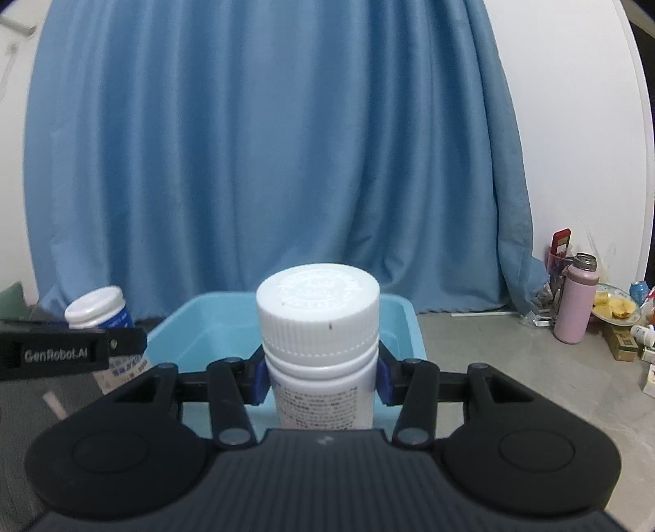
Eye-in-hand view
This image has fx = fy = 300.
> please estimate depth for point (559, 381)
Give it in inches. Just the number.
15.5
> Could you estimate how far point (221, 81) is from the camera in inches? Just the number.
24.4
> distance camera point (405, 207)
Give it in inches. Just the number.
23.9
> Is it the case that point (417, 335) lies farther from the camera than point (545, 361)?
no
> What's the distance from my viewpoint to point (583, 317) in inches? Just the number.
18.0
